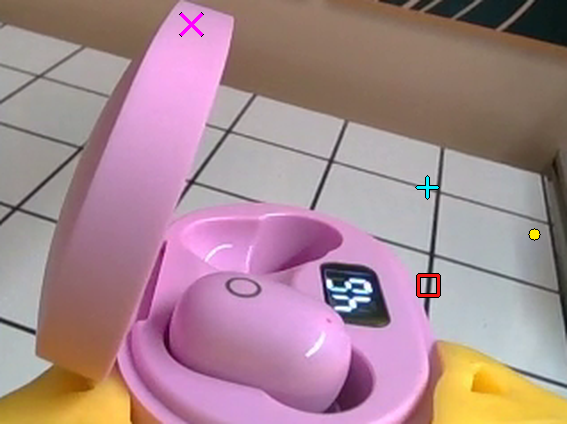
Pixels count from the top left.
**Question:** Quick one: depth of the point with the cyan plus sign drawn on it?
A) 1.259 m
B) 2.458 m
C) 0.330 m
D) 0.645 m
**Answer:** D

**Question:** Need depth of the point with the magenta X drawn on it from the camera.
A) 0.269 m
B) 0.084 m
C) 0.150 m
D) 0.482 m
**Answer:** B

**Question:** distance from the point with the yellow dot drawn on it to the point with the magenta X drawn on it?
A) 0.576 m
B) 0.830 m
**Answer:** A

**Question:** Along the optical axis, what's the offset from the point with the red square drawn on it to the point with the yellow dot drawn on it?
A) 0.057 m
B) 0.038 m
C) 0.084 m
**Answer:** C

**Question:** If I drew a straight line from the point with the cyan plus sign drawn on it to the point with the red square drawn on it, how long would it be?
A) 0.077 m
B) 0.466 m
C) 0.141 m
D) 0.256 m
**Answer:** C

